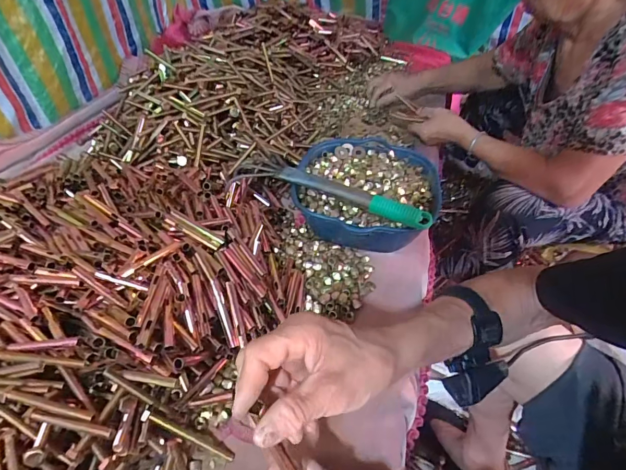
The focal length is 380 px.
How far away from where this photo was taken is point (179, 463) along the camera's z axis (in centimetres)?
39.0

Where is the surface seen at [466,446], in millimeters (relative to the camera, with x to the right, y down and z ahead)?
(279, 385, 696)

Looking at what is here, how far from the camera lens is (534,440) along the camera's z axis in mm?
516

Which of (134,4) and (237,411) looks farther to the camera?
(134,4)

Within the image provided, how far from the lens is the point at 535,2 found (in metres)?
0.642

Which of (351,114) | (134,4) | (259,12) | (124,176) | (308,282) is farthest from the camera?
(134,4)

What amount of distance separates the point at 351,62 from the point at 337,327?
3.434ft

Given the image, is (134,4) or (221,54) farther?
(134,4)

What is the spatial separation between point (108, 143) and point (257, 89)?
0.321 metres

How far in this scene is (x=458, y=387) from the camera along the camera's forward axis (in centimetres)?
37.1

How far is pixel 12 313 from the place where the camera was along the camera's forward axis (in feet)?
1.525

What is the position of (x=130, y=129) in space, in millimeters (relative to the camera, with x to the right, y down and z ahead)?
(-372, -214, 777)

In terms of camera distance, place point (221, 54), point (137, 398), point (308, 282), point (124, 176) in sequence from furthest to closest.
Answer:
point (221, 54) > point (124, 176) > point (308, 282) > point (137, 398)

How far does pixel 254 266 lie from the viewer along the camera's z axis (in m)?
0.516

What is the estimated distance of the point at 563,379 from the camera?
1.462 ft

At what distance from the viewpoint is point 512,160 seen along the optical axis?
705 millimetres

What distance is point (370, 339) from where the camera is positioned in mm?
298

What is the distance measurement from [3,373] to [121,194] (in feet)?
1.003

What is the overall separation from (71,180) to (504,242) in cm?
77.6

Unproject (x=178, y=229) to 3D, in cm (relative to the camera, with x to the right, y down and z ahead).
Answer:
(-18.8, -0.8, 53.2)

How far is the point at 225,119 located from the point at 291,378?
556 millimetres

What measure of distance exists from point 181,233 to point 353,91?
2.343 ft

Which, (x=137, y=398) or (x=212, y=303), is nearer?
(x=137, y=398)
